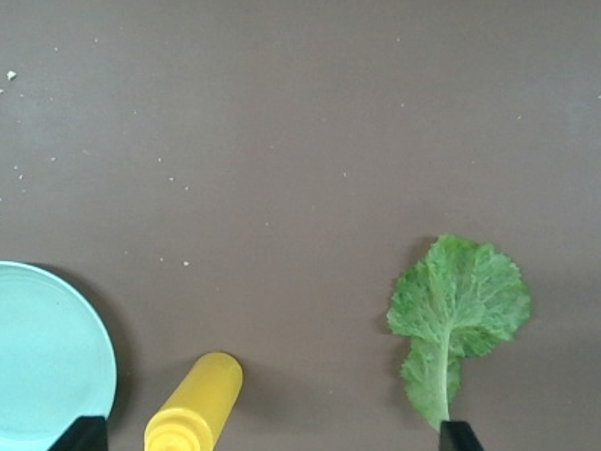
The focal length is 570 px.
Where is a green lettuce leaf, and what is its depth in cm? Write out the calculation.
Location: (463, 301)
Opposite edges: (402, 375), (501, 251)
Size in pixels = sqrt((501 - 402)^2 + (375 - 251)^2) = 159 px
True size: about 14.1 cm
Depth = focal length * true size / size in pixels = 570 * 14.1 / 159 = 50.5 cm
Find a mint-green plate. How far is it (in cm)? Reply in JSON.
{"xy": [6, 355], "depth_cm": 51.9}
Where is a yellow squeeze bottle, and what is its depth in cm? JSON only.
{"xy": [181, 435], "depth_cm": 37.2}
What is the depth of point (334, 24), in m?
0.490
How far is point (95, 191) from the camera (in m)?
0.508
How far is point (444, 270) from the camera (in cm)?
49.2
